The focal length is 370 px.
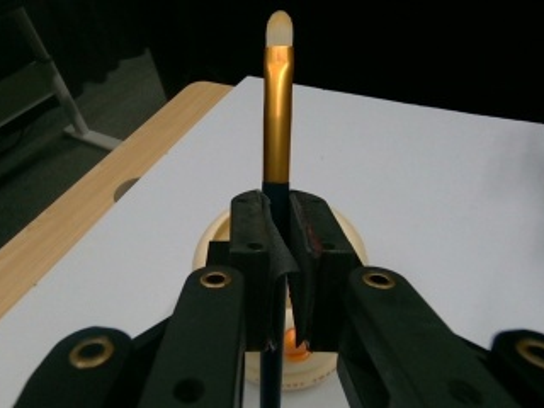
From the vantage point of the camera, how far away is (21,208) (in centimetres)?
141.7

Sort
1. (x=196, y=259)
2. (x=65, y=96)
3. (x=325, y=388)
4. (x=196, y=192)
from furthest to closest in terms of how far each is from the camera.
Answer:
1. (x=65, y=96)
2. (x=196, y=192)
3. (x=325, y=388)
4. (x=196, y=259)

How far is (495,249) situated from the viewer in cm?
31.9

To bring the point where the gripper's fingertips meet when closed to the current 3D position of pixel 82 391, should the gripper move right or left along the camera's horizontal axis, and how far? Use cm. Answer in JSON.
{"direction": "left", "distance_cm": 2.6}

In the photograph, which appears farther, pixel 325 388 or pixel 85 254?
pixel 85 254

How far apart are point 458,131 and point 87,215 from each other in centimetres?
42.9

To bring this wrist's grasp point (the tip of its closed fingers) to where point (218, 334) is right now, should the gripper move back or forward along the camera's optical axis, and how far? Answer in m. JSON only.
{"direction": "back", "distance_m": 0.057}

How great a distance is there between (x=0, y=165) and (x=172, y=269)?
1774 millimetres

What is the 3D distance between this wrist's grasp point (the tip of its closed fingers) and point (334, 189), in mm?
272

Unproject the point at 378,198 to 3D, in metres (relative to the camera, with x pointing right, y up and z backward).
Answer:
(0.101, 0.006, -0.365)

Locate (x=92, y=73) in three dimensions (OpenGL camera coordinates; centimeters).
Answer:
(-105.0, 76.2, -206.7)

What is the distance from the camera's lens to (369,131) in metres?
0.44

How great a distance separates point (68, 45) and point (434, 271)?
217.5cm

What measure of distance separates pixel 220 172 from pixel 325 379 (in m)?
0.24

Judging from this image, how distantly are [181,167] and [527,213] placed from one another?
1.119 feet

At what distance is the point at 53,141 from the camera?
1.72 m

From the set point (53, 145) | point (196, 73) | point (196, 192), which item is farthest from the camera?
point (53, 145)

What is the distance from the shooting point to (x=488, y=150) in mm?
402

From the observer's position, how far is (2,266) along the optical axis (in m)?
0.37

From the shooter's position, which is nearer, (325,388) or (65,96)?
(325,388)

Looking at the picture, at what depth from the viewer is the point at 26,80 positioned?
1432 mm

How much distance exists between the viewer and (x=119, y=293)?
31.1 centimetres

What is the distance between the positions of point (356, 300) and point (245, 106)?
0.45 meters

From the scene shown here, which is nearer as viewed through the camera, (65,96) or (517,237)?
(517,237)

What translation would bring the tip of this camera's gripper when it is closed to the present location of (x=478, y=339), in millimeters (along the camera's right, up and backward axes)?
(144, -87, -155)

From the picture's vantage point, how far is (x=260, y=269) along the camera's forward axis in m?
0.08

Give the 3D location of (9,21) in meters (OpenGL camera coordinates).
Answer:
(-1.042, 0.726, -1.367)
